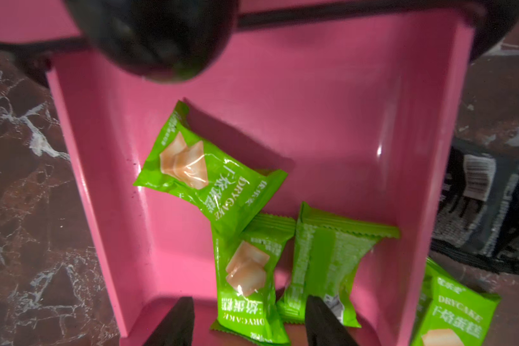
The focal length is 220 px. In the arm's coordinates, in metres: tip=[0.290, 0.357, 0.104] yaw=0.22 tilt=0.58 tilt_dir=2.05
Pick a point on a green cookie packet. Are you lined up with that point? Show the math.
Green cookie packet: at (454, 316)
Spot straight below the gripper: (258, 284)
Offset right in the image ≈ 0.129 m
Offset up in the image ≈ -0.028 m
Image right, in the arm's axes = (cos(yaw), sin(yaw)) = (cos(0.22), sin(0.22)) = (0.976, 0.218)
Image up, in the arm's axes = (-sin(yaw), cos(yaw)) = (-0.218, 0.976)
Move = offset right × image right + offset up × image up = 0.129 × (0.976, 0.218) + (-0.028) × (-0.218, 0.976) = (0.132, 0.001) m
New position = tip + move = (0.290, 0.357) + (0.132, 0.001) = (0.422, 0.358) m
Distance to move = √(0.132² + 0.001²) = 0.132 m
Lined up (within 0.02 m)? 0.132 ≥ 0.02, so no
